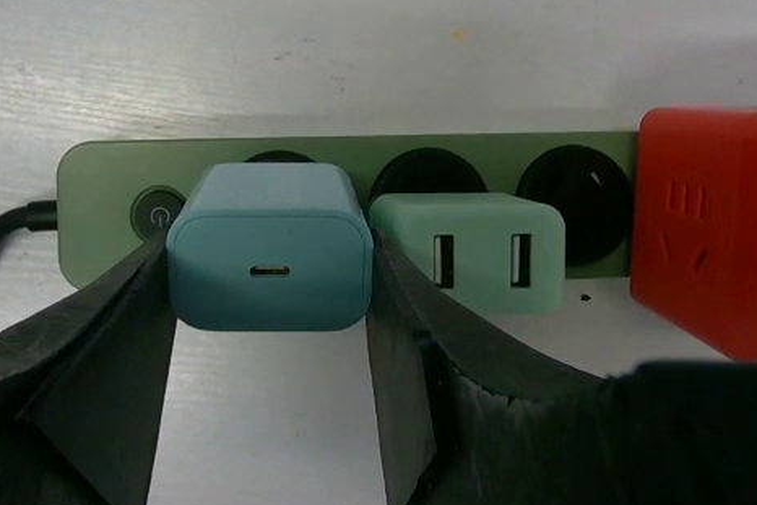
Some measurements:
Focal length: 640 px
(1) If you stood in front of the camera looking at it, would the green power strip be on your right?
Solution: Yes
(2) If the camera photo were rotated 180 degrees, which side of the teal USB-C charger plug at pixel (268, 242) would the green power strip appear on: left or right?
Solution: Right
(3) In a left-right flipped copy of this picture, which side would the teal USB-C charger plug be on relative to the red adapter at pixel (715, 242), left or right?
Solution: Right
(4) Going straight to the pale green USB adapter at pixel (493, 249) from the red adapter at pixel (715, 242), does the wrist move toward the image's right or left side?
Solution: Left
(5) Which vertical edge of the frame is not the closest one to the pale green USB adapter at pixel (493, 249), right or left?
Solution: Left
